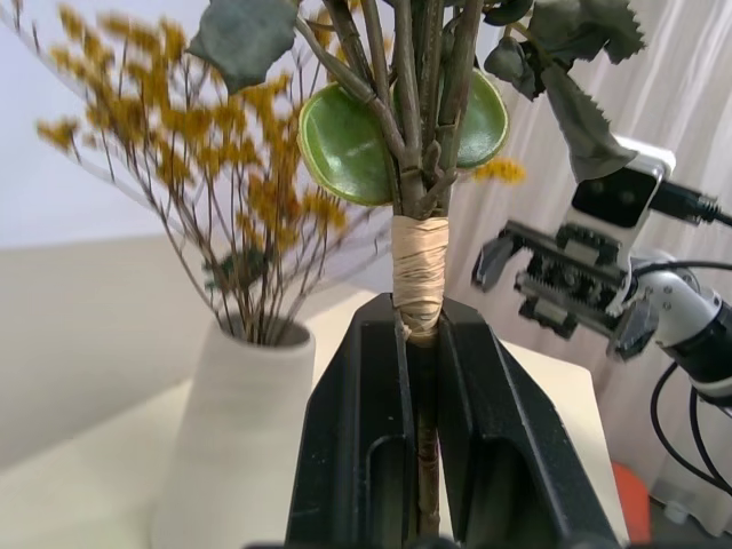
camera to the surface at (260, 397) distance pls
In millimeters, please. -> 218
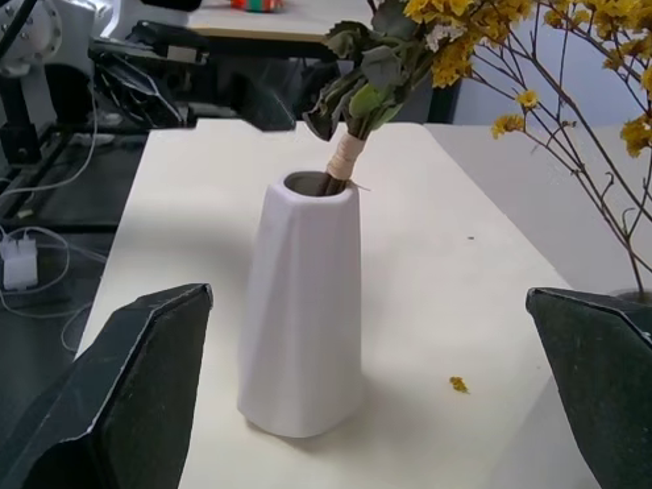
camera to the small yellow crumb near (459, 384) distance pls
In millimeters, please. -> 350
